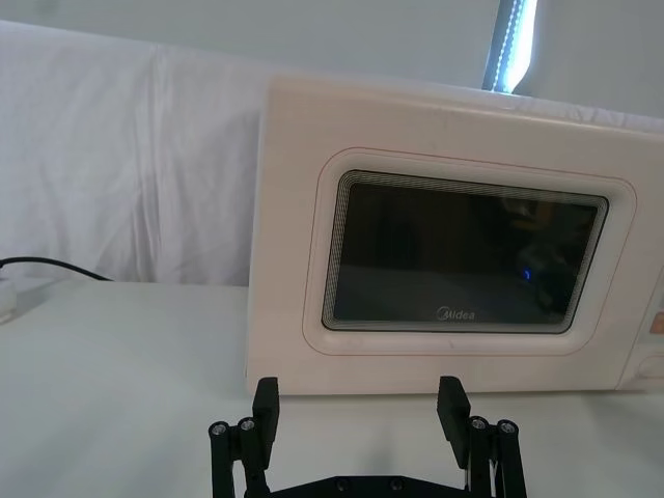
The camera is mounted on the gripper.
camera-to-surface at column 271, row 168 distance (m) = 0.262
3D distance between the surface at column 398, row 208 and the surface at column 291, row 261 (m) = 0.086
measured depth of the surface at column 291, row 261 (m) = 0.288
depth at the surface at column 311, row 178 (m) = 0.271
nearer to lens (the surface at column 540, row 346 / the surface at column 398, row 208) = surface at column 398, row 208
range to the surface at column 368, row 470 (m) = 0.284
